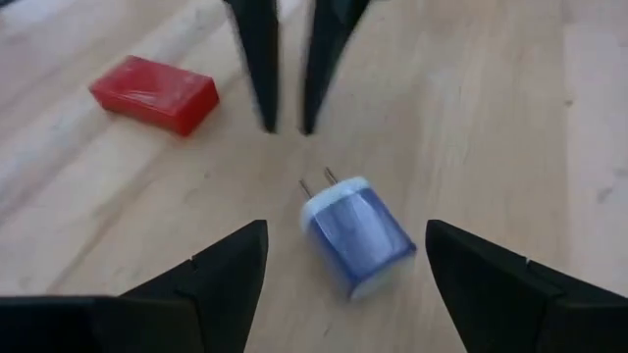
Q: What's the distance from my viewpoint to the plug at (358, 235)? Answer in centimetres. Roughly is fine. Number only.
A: 11
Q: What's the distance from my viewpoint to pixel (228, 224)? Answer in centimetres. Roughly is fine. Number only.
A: 14
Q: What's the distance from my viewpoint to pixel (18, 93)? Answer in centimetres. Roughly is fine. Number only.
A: 20
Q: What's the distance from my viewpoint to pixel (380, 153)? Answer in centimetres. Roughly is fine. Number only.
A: 17
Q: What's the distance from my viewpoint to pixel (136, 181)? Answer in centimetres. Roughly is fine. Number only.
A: 16
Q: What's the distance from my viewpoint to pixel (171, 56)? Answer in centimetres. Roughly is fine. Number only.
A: 22
